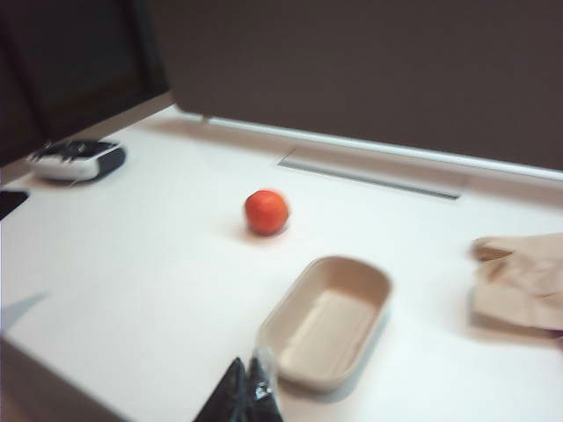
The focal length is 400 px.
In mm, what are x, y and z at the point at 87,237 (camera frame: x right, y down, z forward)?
(-343, 48, 694)

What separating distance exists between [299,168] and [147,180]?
325 millimetres

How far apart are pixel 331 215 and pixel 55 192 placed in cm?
58.0

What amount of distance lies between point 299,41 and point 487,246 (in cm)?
53.7

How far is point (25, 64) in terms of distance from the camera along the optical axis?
101.54 inches

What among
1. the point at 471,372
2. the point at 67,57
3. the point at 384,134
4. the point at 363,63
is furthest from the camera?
the point at 67,57

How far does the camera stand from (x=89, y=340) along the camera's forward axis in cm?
50.8

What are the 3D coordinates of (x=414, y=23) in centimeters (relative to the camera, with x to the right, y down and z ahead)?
(22.1, -32.2, 69.3)

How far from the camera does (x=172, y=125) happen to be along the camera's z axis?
1112 millimetres

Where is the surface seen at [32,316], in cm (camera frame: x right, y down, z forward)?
(-34.8, 14.7, 54.9)

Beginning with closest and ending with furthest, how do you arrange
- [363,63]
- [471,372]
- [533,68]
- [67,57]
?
[471,372], [533,68], [363,63], [67,57]

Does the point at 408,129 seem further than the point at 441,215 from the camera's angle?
Yes

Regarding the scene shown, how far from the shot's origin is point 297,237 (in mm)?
652

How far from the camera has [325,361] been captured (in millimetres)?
456

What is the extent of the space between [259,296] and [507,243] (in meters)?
0.37

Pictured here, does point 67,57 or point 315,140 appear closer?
point 315,140

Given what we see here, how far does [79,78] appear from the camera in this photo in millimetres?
2961

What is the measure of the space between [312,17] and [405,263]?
1.661 feet

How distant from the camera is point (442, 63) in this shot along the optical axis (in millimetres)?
711

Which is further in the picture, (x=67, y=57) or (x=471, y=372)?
(x=67, y=57)

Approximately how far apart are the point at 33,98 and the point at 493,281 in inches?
119.92

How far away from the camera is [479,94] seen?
0.71 metres

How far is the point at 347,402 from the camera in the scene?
41.6 centimetres
